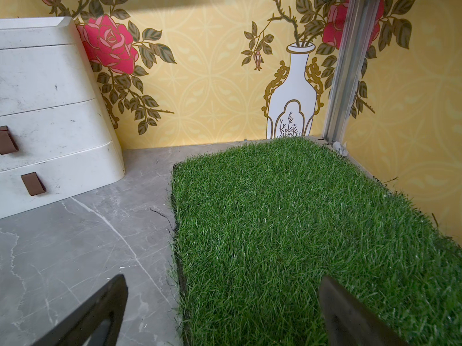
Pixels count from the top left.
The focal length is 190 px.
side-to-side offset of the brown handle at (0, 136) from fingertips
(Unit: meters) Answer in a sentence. The left/right gap between the gripper fingers and the brown handle at (0, 136) measures 0.337 meters to the left.
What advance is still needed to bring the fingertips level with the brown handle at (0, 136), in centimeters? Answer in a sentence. Along the gripper's pointing direction, the brown handle at (0, 136) lies ahead of the fingertips by 22.5 centimeters.
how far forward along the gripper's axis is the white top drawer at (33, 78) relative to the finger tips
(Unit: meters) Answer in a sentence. Along the gripper's pointing direction, the white top drawer at (33, 78) lies ahead of the fingertips by 0.259 meters.
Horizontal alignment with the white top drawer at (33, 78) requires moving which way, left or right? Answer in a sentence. To line up with the white top drawer at (33, 78), the gripper must shift left.
